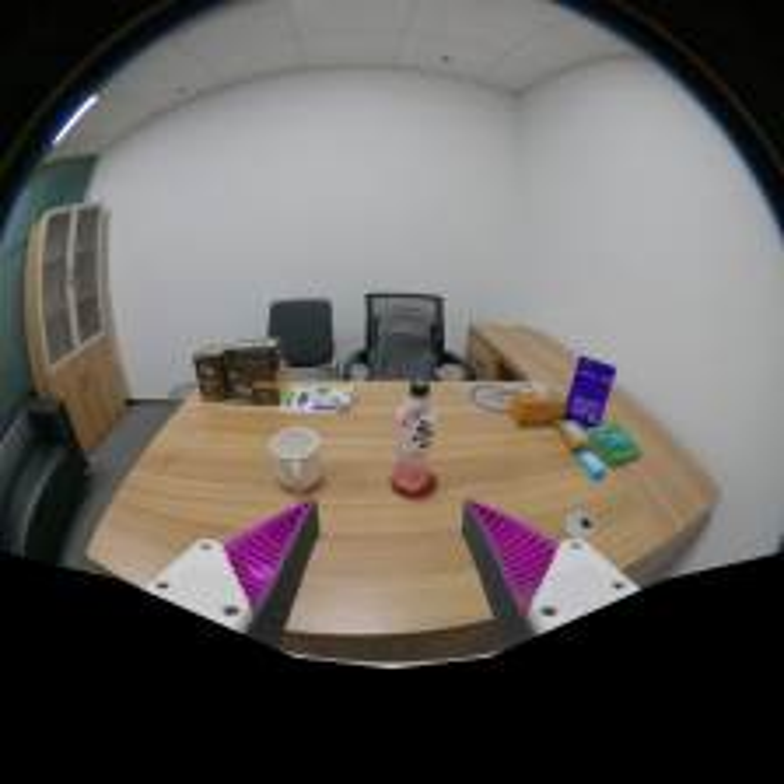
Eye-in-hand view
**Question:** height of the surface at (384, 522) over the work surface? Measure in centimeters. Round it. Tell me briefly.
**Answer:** Measured up from the work surface, the surface at (384, 522) is at 0 centimeters.

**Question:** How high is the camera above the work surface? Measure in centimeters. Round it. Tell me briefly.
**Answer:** The lens's height over the work surface is 41 centimeters.

